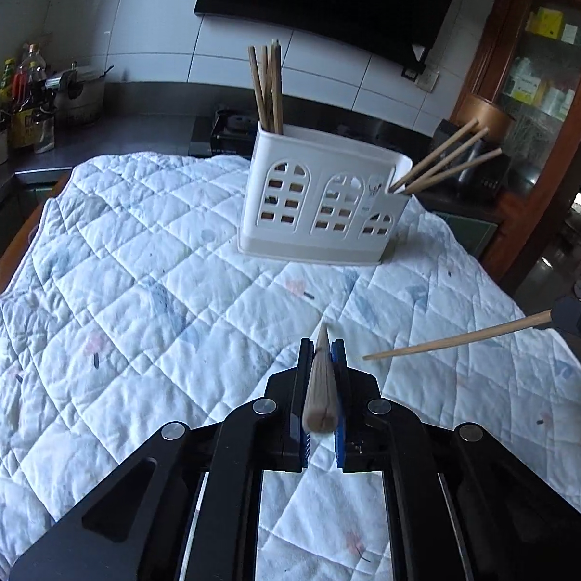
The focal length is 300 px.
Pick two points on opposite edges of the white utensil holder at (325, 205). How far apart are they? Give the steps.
Real size ≈ 15.6 cm
Edge pixels: (314, 261), (338, 136)
Apparent size = √((338 - 314)² + (261 - 136)²) = 127 px
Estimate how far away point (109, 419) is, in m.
0.150
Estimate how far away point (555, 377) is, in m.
0.309
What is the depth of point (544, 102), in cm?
82.4
